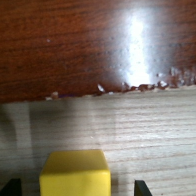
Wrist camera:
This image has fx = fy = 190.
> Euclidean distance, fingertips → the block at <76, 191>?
About 3.3 centimeters
